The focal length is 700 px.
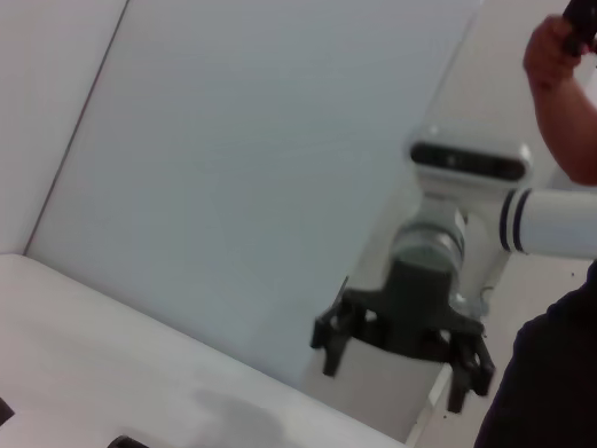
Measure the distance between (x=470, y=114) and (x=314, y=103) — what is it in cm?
118.1

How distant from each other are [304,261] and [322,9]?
30.4 cm

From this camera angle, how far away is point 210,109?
2.840ft

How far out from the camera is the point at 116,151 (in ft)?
2.889

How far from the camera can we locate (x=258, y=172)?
86.3 cm

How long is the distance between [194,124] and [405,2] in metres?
0.290

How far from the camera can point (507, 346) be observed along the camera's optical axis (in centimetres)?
189.9

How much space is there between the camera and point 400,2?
2.764 ft

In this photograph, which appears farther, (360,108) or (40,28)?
(360,108)

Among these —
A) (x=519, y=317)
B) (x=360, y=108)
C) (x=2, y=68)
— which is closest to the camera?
(x=2, y=68)

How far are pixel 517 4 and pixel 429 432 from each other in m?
1.189

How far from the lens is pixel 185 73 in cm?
86.7

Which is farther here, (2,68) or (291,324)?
(291,324)

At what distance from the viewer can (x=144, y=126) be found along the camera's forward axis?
0.875 meters

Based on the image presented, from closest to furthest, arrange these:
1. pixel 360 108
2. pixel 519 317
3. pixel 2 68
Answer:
pixel 2 68, pixel 360 108, pixel 519 317

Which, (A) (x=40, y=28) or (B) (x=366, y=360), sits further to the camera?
(B) (x=366, y=360)

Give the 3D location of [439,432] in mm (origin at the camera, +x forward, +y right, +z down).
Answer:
(1925, 386, 574)

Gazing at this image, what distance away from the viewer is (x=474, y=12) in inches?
32.95

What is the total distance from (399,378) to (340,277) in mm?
1182

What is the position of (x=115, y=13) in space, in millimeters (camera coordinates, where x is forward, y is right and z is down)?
(858, -224, -257)

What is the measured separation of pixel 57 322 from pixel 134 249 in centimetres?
18.6

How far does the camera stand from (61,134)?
0.862m

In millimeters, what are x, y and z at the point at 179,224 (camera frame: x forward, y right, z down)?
(873, -150, 0)
